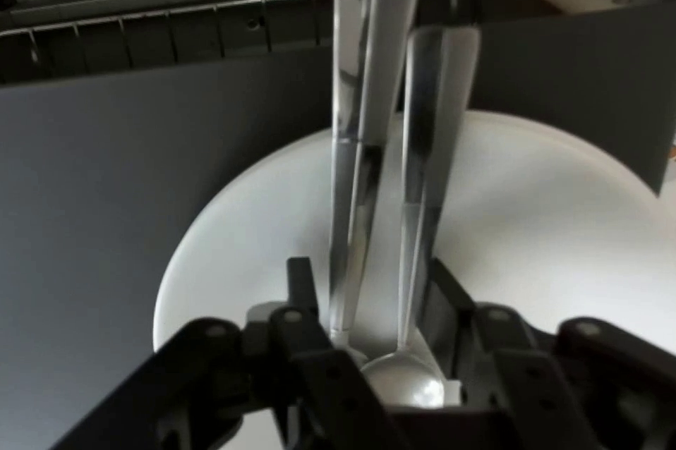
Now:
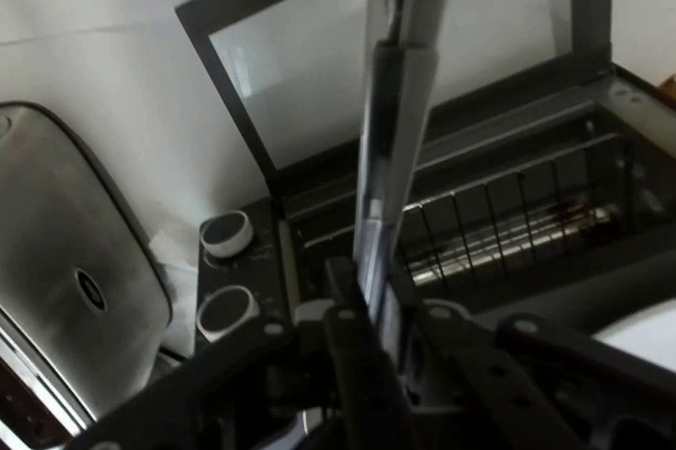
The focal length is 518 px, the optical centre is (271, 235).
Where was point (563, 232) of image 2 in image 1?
hidden
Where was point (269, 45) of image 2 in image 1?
out of view
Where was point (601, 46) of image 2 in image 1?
out of view
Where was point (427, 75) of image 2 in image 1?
moved
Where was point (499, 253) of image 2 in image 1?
hidden
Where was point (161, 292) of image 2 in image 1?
out of view
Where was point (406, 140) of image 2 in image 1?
moved
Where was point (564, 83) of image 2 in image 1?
out of view
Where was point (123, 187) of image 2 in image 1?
out of view
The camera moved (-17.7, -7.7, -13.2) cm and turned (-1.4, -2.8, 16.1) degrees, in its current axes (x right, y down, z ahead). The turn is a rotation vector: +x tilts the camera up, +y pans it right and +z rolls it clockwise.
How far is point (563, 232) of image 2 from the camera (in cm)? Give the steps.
Match in image 1: hidden, so can't triangulate
Depth ≈ 44.0 cm
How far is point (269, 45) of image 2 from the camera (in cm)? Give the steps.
Match in image 1: out of view, so can't triangulate
Depth ≈ 39.6 cm
